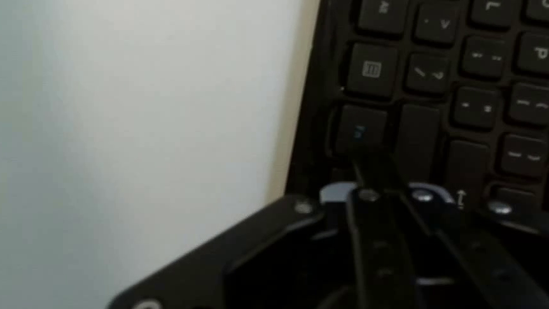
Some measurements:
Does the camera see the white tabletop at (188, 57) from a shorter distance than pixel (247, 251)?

No.

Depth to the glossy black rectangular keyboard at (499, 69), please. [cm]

16.8 centimeters.

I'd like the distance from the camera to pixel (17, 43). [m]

0.188 meters.

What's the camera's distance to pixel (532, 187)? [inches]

6.7 inches.

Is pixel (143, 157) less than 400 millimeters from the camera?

Yes.

